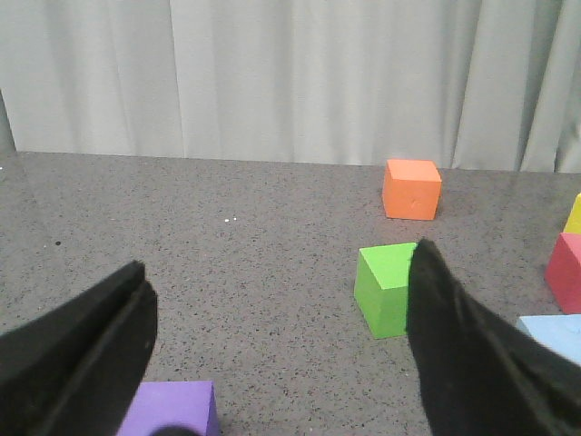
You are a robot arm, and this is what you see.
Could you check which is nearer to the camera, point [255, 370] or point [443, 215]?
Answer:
point [255, 370]
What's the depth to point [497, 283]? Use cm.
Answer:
roughly 49.3 cm
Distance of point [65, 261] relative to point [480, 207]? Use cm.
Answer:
roughly 54.1 cm
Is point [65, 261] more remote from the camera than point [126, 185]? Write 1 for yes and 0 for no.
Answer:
0
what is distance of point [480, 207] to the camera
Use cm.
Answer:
roughly 63.1 cm
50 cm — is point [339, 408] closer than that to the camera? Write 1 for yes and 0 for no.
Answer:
1
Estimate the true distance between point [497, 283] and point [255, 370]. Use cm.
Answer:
roughly 28.3 cm
